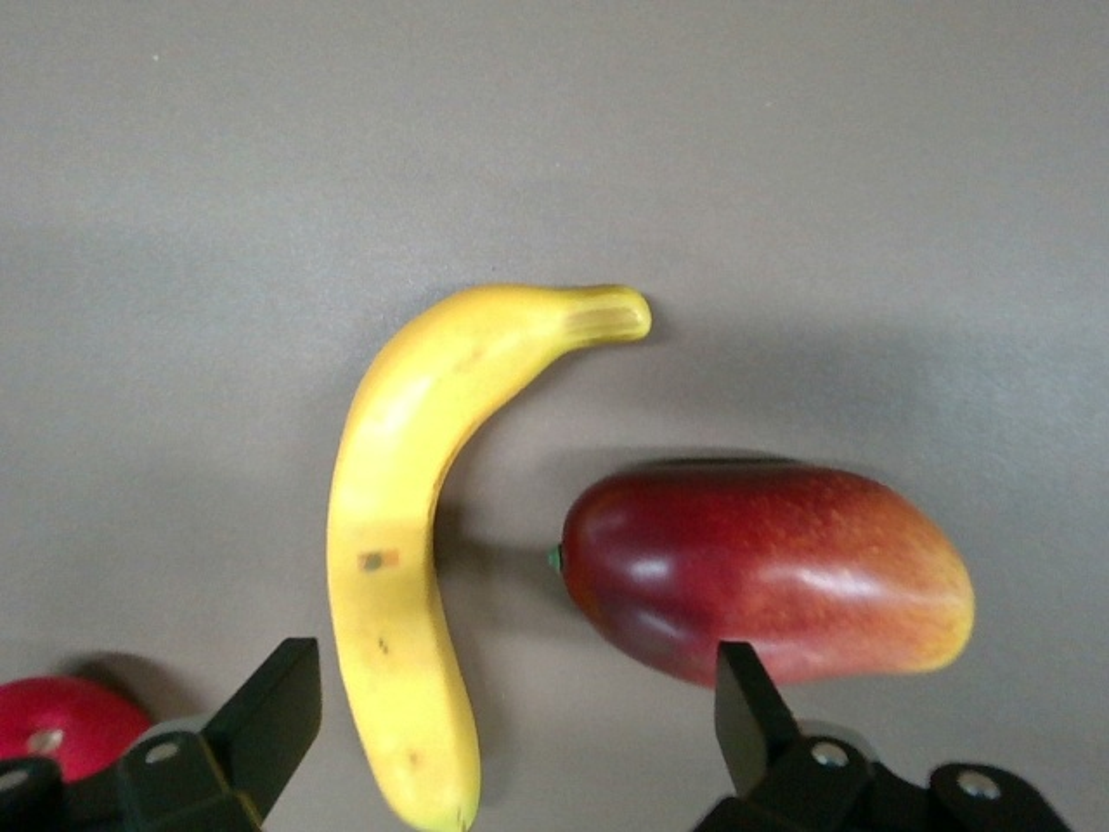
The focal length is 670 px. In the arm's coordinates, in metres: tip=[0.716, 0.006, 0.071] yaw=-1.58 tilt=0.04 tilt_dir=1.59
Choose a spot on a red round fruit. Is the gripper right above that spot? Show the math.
Red round fruit: at (52, 728)
Where the gripper would land: (539, 582)
Error right in the image ≈ -0.149 m
Error up in the image ≈ -0.032 m
Image right, in the arm's axes = (cos(yaw), sin(yaw)) = (cos(-1.58), sin(-1.58)) = (-0.009, -1.000)
Image up, in the arm's axes = (-sin(yaw), cos(yaw)) = (1.000, -0.009)
Move = error right · image right + error up · image up = -0.149 · (-0.009, -1.000) + (-0.032) · (1.000, -0.009) = (-0.031, 0.149) m
Target = tip + move = (0.716, 0.006) + (-0.031, 0.149) = (0.685, 0.155) m
Distance to move = √((-0.031)² + 0.149²) = 0.152 m
Lined up (within 0.02 m)? 0.152 ≥ 0.02, so no
